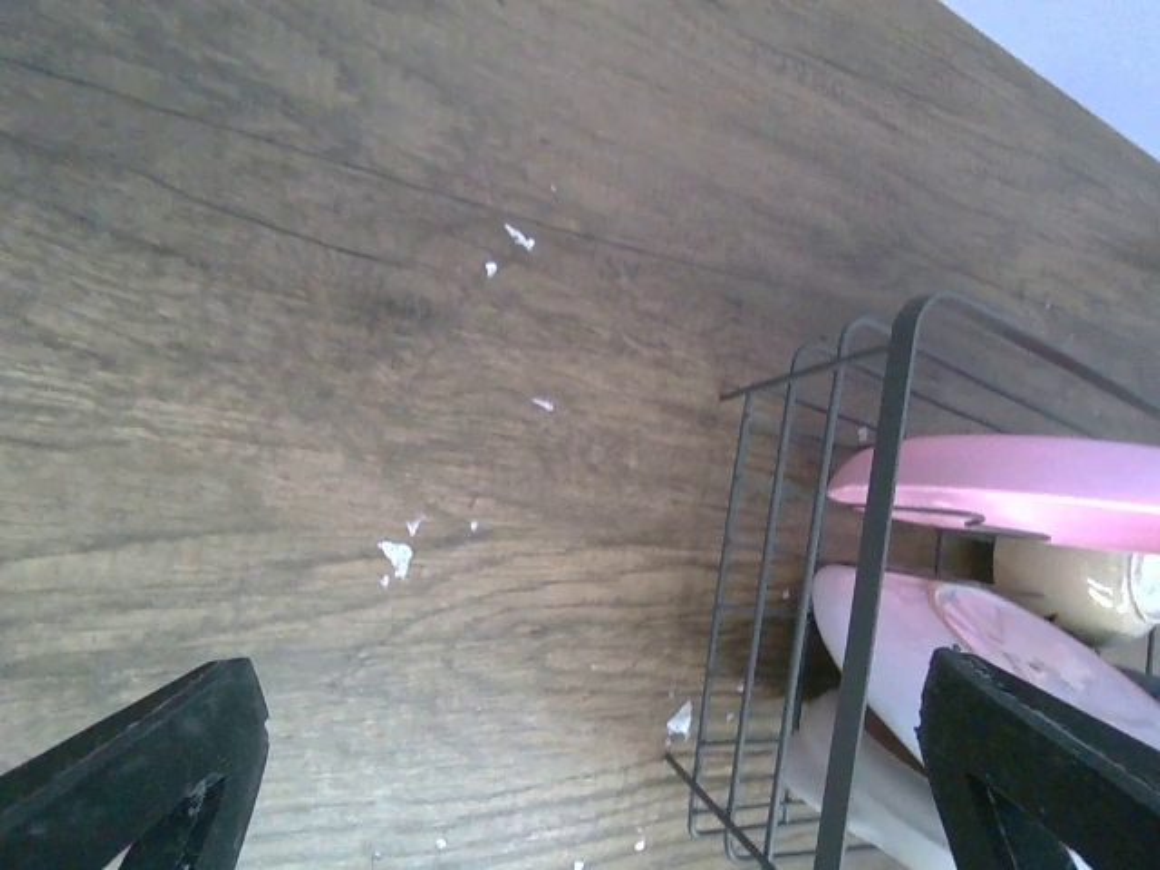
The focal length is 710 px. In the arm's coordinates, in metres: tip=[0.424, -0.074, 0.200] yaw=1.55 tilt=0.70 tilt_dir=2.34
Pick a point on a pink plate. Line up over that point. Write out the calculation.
Pink plate: at (1070, 490)
Where the gripper would land: (327, 558)
Offset right in the picture ≈ 0.214 m
Offset up in the picture ≈ 0.021 m
Picture right, in the arm's axes = (cos(yaw), sin(yaw)) = (cos(1.55), sin(1.55)) = (0.021, 1.000)
Picture up, in the arm's axes = (-sin(yaw), cos(yaw)) = (-1.000, 0.021)
Move = offset right × picture right + offset up × picture up = 0.214 × (0.021, 1.000) + 0.021 × (-1.000, 0.021) = (-0.017, 0.214) m
Target = tip + move = (0.424, -0.074) + (-0.017, 0.214) = (0.407, 0.140) m
Length of the move = √((-0.017)² + 0.214²) = 0.215 m
Lined up before moving (within 0.02 m)? 0.215 ≥ 0.02, so no
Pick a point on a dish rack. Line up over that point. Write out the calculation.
Dish rack: at (945, 370)
Where the gripper would land: (327, 558)
Offset right in the picture ≈ 0.376 m
Offset up in the picture ≈ 0.091 m
Picture right, in the arm's axes = (cos(yaw), sin(yaw)) = (cos(1.55), sin(1.55)) = (0.021, 1.000)
Picture up, in the arm's axes = (-sin(yaw), cos(yaw)) = (-1.000, 0.021)
Move = offset right × picture right + offset up × picture up = 0.376 × (0.021, 1.000) + 0.091 × (-1.000, 0.021) = (-0.083, 0.378) m
Target = tip + move = (0.424, -0.074) + (-0.083, 0.378) = (0.341, 0.304) m
Length of the move = √((-0.083)² + 0.378²) = 0.387 m
Lined up before moving (within 0.02 m)? 0.387 ≥ 0.02, so no
